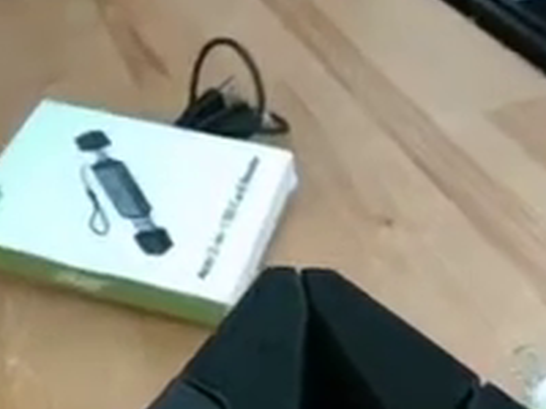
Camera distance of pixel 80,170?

35.6 centimetres

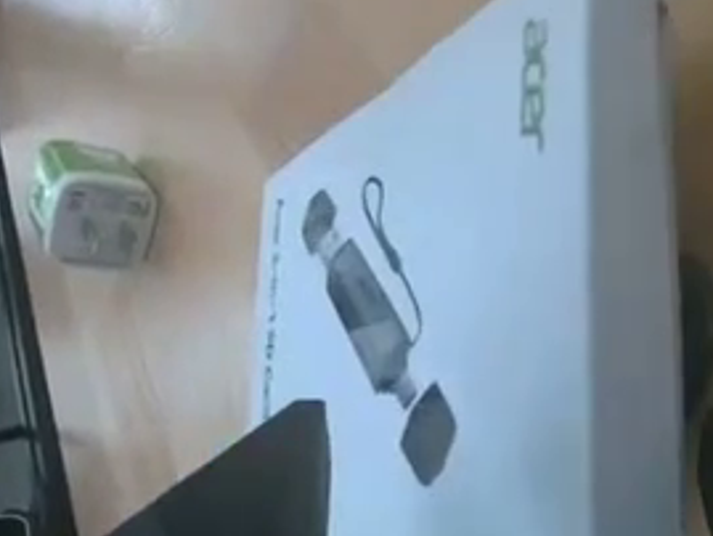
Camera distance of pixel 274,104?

24.2 centimetres

